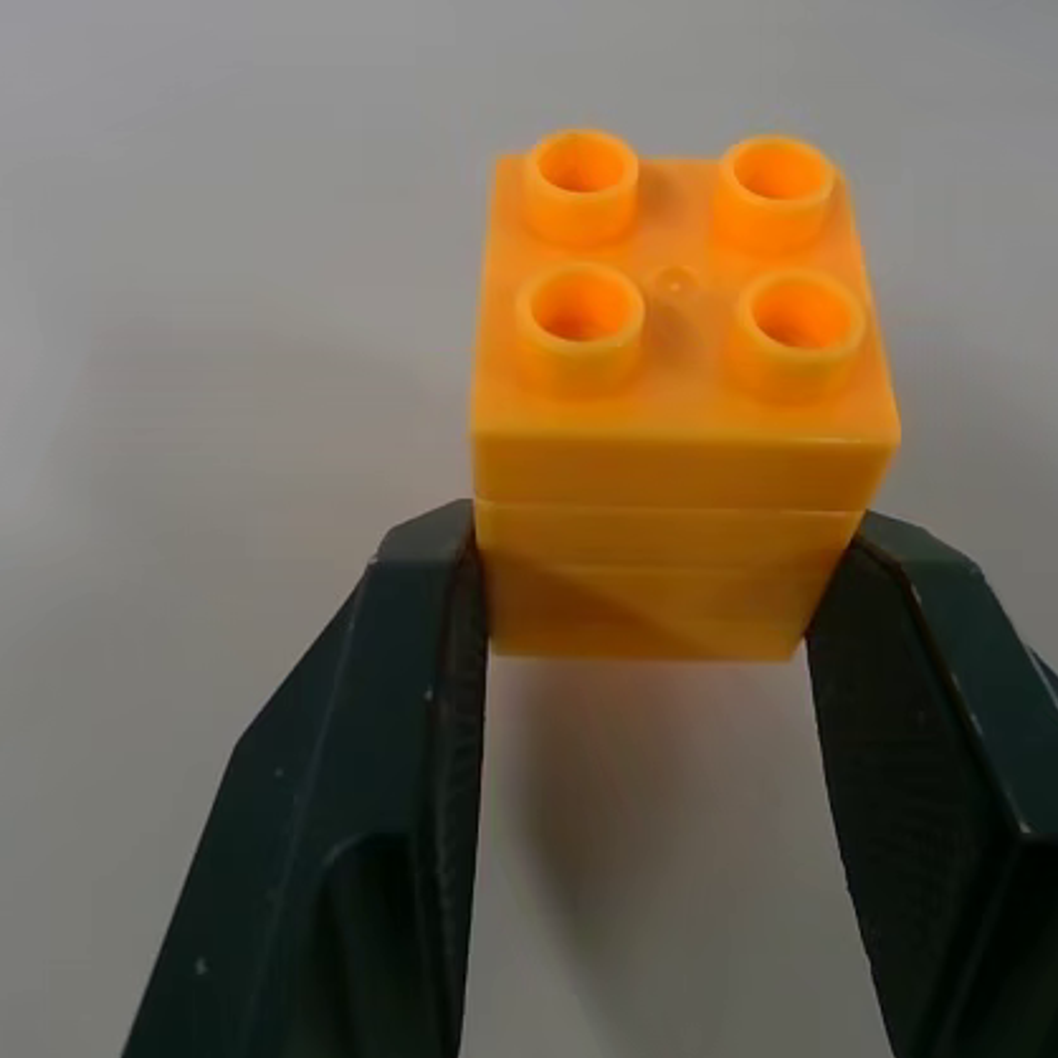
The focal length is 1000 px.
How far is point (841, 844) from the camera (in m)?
0.08
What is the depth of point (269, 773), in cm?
6.3
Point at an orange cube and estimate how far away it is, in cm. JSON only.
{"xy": [679, 403], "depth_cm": 7.6}
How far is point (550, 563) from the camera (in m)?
0.09
